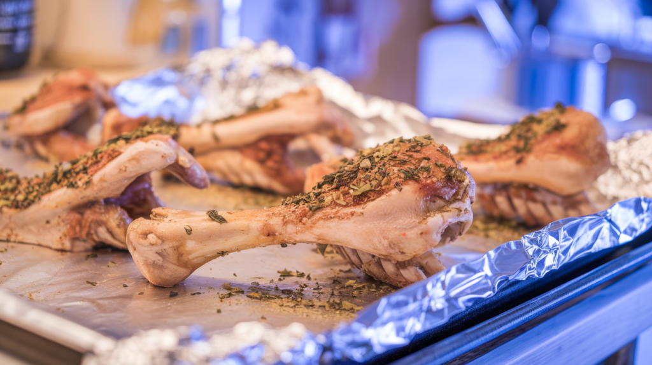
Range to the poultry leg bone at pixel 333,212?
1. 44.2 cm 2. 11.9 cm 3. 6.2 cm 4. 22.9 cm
4

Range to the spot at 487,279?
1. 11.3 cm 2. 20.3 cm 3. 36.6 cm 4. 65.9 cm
2

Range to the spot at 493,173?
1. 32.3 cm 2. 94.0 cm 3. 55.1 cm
1

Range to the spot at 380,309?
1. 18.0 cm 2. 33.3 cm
1

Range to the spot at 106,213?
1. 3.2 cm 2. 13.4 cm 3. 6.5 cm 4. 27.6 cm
4

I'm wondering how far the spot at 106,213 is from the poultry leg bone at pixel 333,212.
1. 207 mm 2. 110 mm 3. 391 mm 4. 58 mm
2

